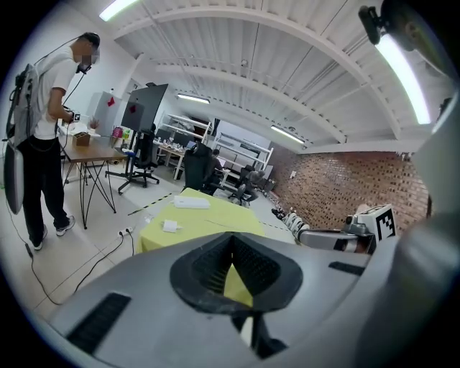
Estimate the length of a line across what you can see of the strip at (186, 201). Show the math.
Physical size ≈ 22.3 cm
Edges: (172, 201), (209, 203)
Apparent size = √((209 - 172)² + (203 - 201)²) = 37 px
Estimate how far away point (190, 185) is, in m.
1.216
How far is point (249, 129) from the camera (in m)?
3.915
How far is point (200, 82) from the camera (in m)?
2.482
